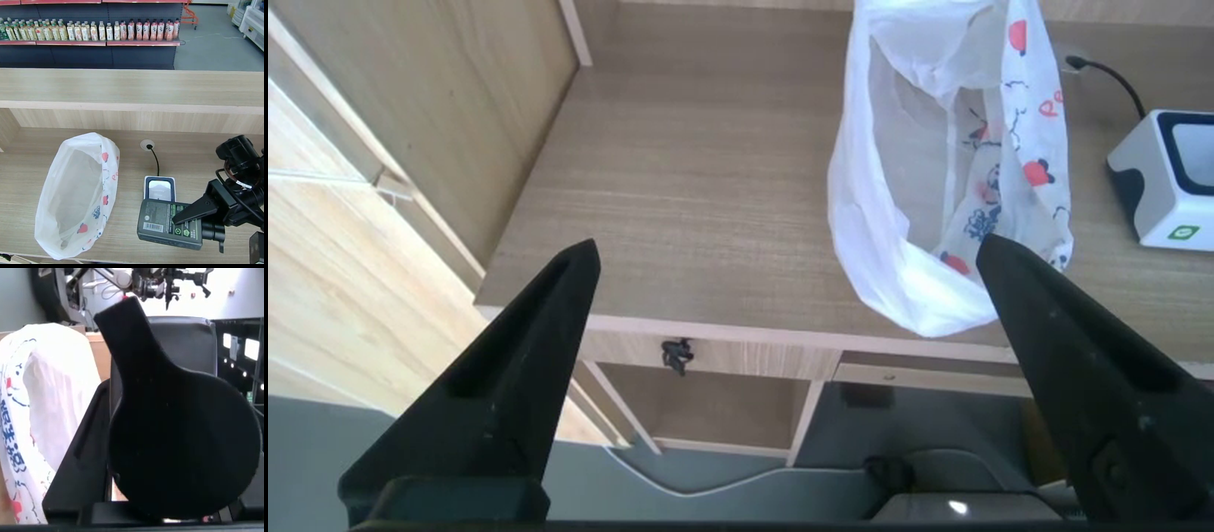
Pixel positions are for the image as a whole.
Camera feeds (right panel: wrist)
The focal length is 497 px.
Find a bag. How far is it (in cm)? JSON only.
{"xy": [948, 177], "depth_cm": 46.4}
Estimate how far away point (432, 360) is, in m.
0.62
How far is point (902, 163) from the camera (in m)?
0.48
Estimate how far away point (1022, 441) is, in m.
1.01
